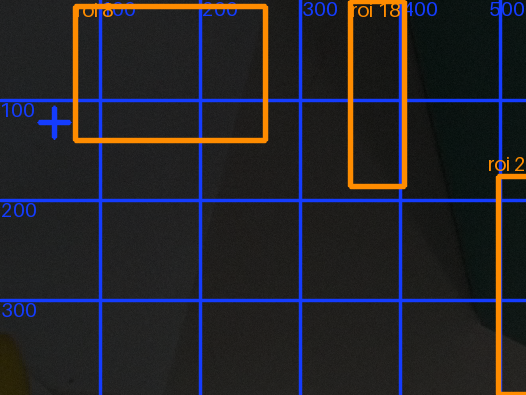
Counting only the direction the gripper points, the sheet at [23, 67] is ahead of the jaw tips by 13.6 cm.
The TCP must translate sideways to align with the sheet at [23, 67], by 10.8 cm to the left.
